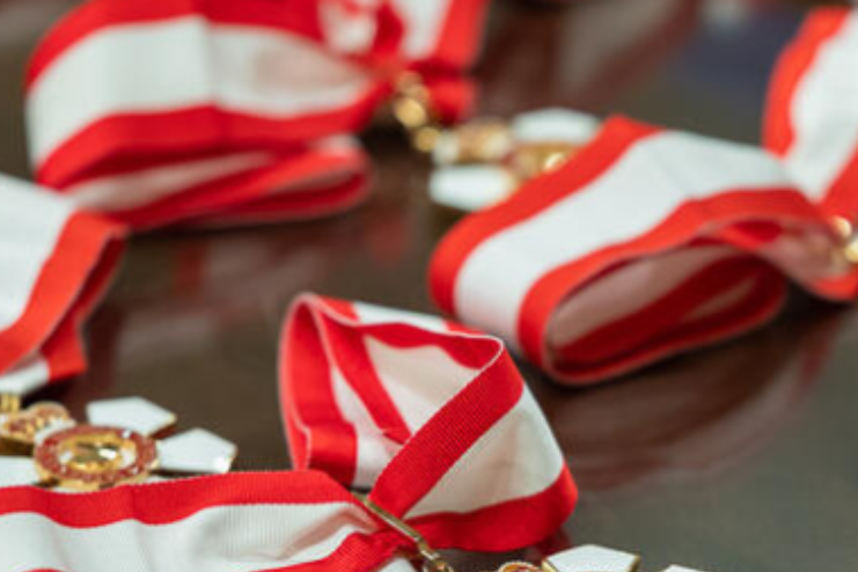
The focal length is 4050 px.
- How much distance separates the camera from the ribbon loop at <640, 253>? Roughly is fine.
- About 83cm.
